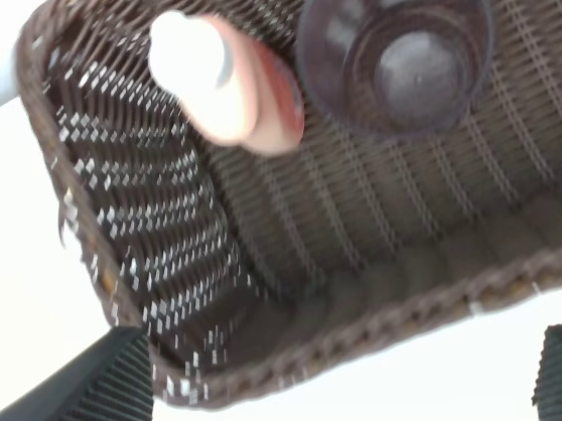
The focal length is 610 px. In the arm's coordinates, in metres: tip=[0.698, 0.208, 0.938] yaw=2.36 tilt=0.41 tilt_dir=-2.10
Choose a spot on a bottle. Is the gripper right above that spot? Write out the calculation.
Bottle: pixel (238, 93)
Where the gripper would land: (374, 250)
Offset right in the picture ≈ -0.051 m
Offset up in the picture ≈ 0.071 m
Picture right, in the arm's axes = (cos(yaw), sin(yaw)) = (cos(2.36), sin(2.36)) = (-0.710, 0.704)
Picture up, in the arm's axes = (-sin(yaw), cos(yaw)) = (-0.704, -0.710)
Move = offset right × picture right + offset up × picture up = -0.051 × (-0.710, 0.704) + 0.071 × (-0.704, -0.710) = (-0.014, -0.086) m
New position = tip + move = (0.698, 0.208) + (-0.014, -0.086) = (0.684, 0.122) m
Distance to move = √((-0.014)² + (-0.086)²) = 0.087 m
Lined up (within 0.02 m)? 0.087 ≥ 0.02, so no
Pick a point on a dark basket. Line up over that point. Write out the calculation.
Dark basket: pixel (265, 273)
Where the gripper would land: (374, 250)
Offset right in the picture ≈ -0.059 m
Offset up in the picture ≈ -0.014 m
Picture right, in the arm's axes = (cos(yaw), sin(yaw)) = (cos(2.36), sin(2.36)) = (-0.710, 0.704)
Picture up, in the arm's axes = (-sin(yaw), cos(yaw)) = (-0.704, -0.710)
Move = offset right × picture right + offset up × picture up = -0.059 × (-0.710, 0.704) + (-0.014) × (-0.704, -0.710) = (0.052, -0.032) m
New position = tip + move = (0.698, 0.208) + (0.052, -0.032) = (0.750, 0.176) m
Distance to move = √(0.052² + (-0.032)²) = 0.061 m
Lined up before moving (within 0.02 m)? 0.061 ≥ 0.02, so no
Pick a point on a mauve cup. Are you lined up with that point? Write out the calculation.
Mauve cup: pixel (395, 39)
Where the gripper would land: (374, 250)
Offset right in the picture ≈ 0.012 m
Offset up in the picture ≈ 0.110 m
Picture right, in the arm's axes = (cos(yaw), sin(yaw)) = (cos(2.36), sin(2.36)) = (-0.710, 0.704)
Picture up, in the arm's axes = (-sin(yaw), cos(yaw)) = (-0.704, -0.710)
Move = offset right × picture right + offset up × picture up = 0.012 × (-0.710, 0.704) + 0.110 × (-0.704, -0.710) = (-0.086, -0.070) m
New position = tip + move = (0.698, 0.208) + (-0.086, -0.070) = (0.612, 0.138) m
Distance to move = √((-0.086)² + (-0.070)²) = 0.111 m
Lined up (within 0.02 m)? 0.111 ≥ 0.02, so no
